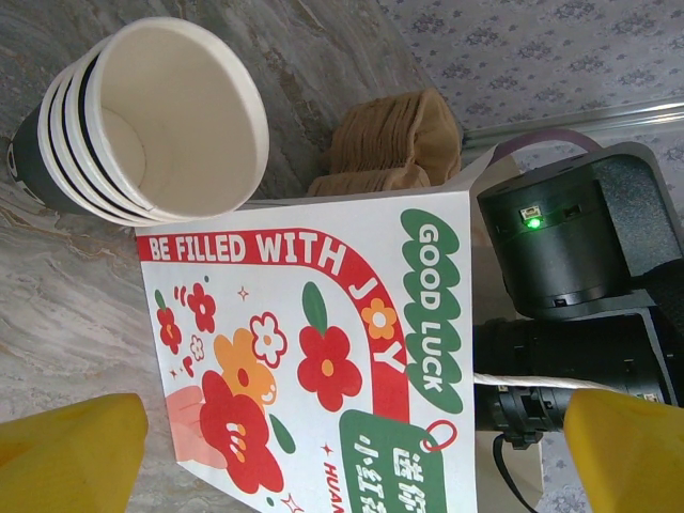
In the depth comparison of the bag at column 311, row 354 and the surface at column 622, row 404, the closer one is the surface at column 622, row 404.
Judging by eye, the surface at column 533, row 298 is 0.183 m from the camera.
From the viewpoint of this photo, the surface at column 467, row 404 is 0.178 m away.
